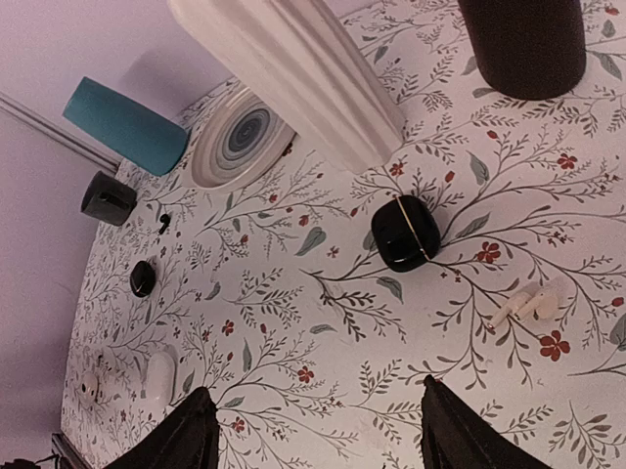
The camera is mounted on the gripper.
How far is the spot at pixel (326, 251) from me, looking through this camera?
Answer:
0.279 metres
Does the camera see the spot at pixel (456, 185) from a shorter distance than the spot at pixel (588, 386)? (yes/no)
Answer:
no
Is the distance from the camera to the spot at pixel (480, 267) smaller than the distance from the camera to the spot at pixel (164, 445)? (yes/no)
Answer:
no
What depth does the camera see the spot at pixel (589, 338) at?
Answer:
0.142 metres
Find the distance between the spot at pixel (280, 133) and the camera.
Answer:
0.347 metres
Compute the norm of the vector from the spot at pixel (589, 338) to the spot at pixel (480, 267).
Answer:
0.087 metres
